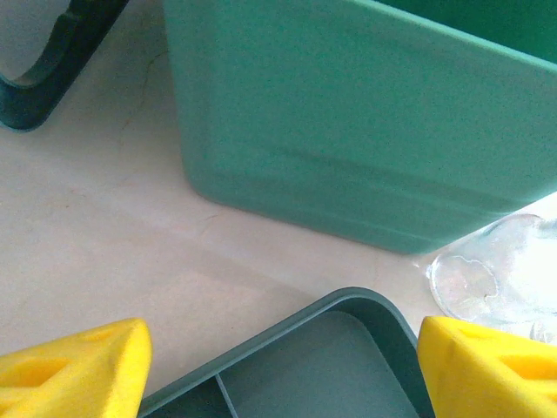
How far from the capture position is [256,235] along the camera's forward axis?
17.6 cm

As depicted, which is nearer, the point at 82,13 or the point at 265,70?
the point at 265,70

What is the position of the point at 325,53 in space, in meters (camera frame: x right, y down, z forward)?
(0.012, -0.038, 0.084)

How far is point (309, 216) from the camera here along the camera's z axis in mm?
167

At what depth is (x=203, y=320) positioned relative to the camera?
6.02 inches

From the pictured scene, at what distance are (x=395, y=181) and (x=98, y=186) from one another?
0.139 meters

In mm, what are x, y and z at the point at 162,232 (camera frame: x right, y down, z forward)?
(-57, 12, 166)

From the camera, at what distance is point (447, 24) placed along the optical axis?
250 millimetres

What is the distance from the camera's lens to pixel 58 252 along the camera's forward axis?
5.99 inches

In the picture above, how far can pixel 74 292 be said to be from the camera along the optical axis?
14.7 centimetres

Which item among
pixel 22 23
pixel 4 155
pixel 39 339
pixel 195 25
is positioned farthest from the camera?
pixel 22 23

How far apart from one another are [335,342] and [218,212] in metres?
0.085

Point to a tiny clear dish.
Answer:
[496,279]

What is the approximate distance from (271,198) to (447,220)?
7.7 cm

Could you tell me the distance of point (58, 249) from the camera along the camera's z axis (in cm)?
15.3

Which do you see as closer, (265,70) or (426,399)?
(265,70)

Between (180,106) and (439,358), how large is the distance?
11.1 centimetres

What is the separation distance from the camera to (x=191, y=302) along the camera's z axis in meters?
0.155
